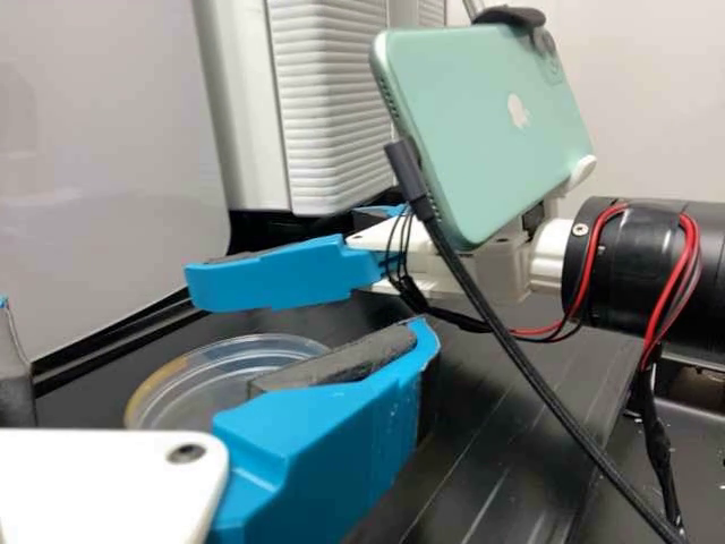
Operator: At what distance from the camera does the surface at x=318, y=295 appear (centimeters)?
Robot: The camera is 28.3 cm from the surface at x=318, y=295.
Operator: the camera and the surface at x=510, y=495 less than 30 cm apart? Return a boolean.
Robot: true
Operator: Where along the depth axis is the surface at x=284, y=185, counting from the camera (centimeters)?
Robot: Roughly 44.7 cm.
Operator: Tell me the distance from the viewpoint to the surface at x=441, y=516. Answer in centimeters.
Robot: 18.7 cm, roughly.
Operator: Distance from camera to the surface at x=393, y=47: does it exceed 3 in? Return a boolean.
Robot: true
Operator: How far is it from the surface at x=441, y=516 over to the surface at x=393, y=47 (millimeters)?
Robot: Close to 163 mm.
